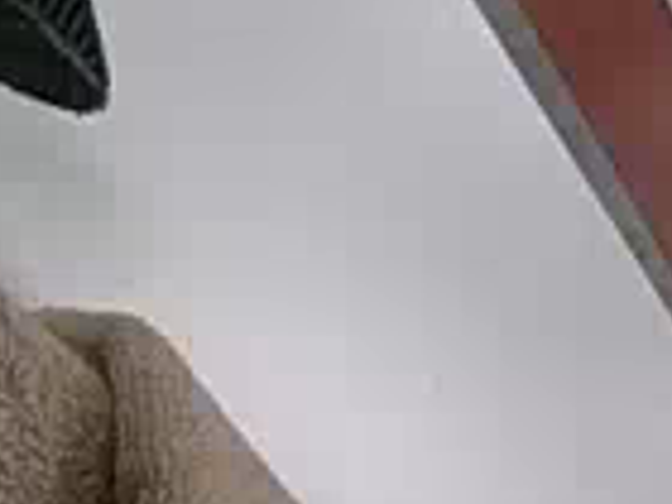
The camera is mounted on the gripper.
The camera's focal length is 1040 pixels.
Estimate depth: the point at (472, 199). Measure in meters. 0.372 m.
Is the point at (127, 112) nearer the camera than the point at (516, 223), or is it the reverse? The point at (127, 112).
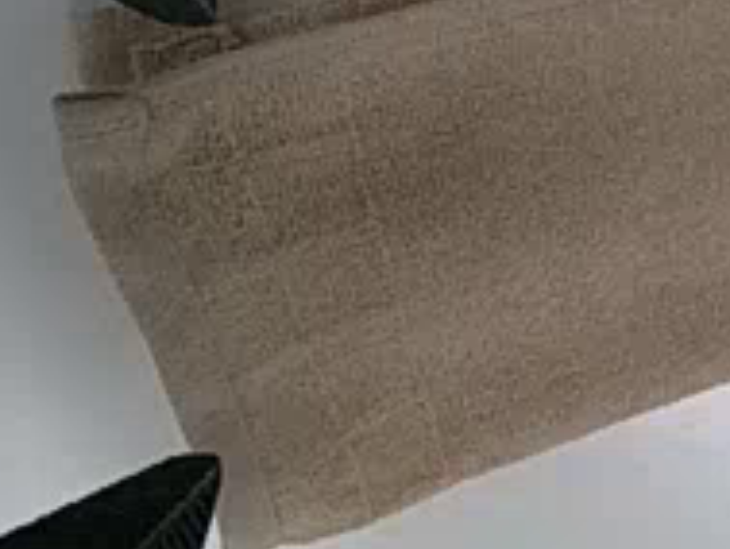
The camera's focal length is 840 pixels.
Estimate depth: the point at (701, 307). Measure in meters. 0.272 m.
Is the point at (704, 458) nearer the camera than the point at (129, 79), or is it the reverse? The point at (129, 79).
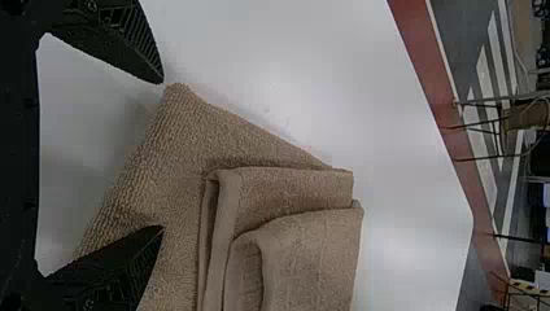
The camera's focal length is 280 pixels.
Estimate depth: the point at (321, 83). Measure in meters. 0.308 m.
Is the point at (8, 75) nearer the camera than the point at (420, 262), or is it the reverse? The point at (8, 75).
